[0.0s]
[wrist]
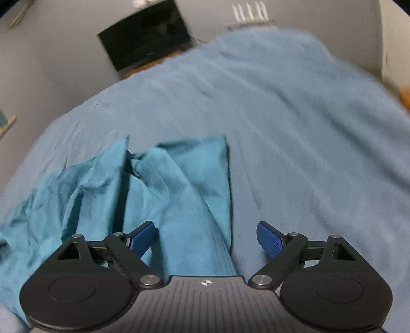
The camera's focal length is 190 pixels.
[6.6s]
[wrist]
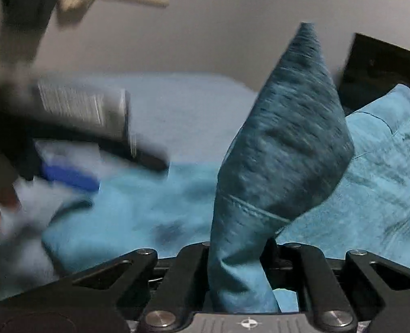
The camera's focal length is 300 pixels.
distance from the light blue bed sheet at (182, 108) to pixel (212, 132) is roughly 17.6 cm
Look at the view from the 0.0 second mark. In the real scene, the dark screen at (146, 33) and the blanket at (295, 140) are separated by 175.4 cm, point to point.
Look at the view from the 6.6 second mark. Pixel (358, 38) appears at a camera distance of 163.4 cm.
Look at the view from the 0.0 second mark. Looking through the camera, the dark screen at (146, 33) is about 127.2 cm away.
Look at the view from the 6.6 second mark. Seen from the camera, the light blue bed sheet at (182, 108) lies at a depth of 93.5 cm.
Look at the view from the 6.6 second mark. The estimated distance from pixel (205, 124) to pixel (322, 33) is 167.0 cm.
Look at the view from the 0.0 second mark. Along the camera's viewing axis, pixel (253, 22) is 115.1 cm out.
